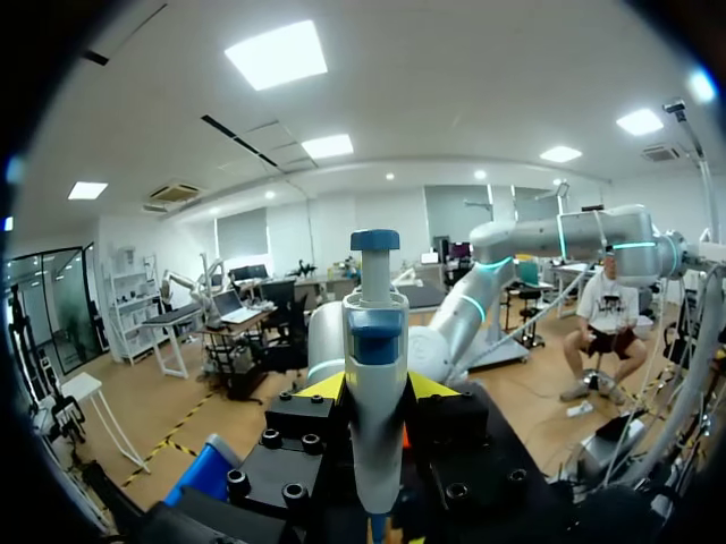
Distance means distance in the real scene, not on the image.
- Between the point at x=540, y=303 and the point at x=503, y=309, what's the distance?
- Best guess: 0.89 meters.
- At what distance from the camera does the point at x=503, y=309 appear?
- The point at x=503, y=309 sits about 3.54 meters away.
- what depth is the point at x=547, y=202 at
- I'd say 4.99 meters.
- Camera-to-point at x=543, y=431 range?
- About 1.09 meters from the camera.
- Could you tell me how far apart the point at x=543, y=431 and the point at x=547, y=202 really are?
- approx 6.14 meters
